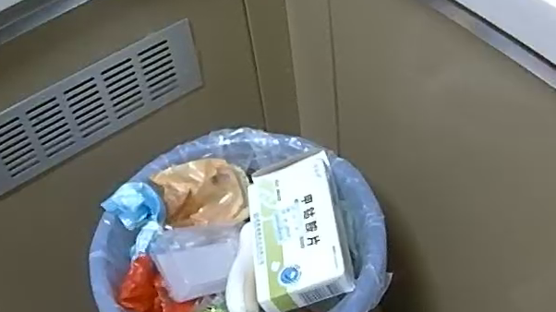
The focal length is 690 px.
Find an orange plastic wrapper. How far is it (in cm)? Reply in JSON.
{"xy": [202, 192], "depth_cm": 60.7}
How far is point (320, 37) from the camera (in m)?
0.633
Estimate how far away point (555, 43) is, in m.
0.334
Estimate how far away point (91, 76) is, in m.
0.598
